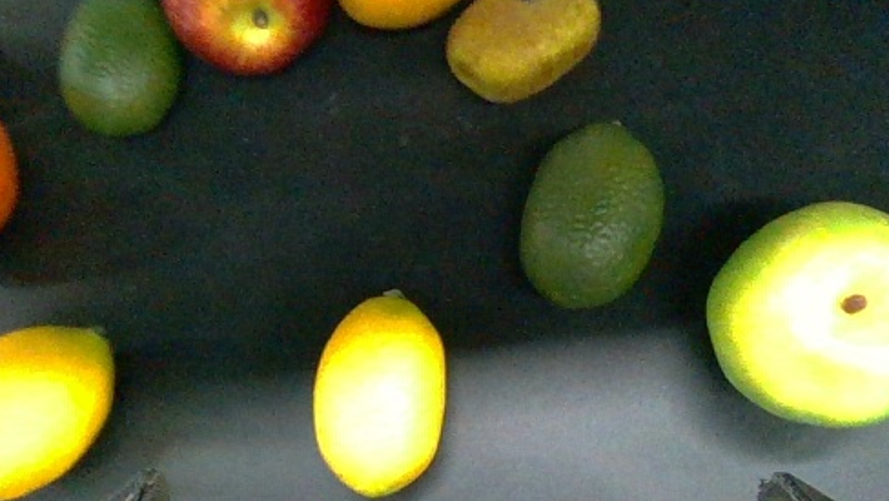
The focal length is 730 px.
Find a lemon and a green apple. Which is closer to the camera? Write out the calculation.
Lemon: at (17, 410), depth ≈ 29.4 cm
Green apple: at (838, 310), depth ≈ 23.9 cm
Compare the depths: 23.9 < 29.4
Closer: green apple
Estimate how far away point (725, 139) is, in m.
0.327
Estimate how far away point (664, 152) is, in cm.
33.0
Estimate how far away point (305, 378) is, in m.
0.332
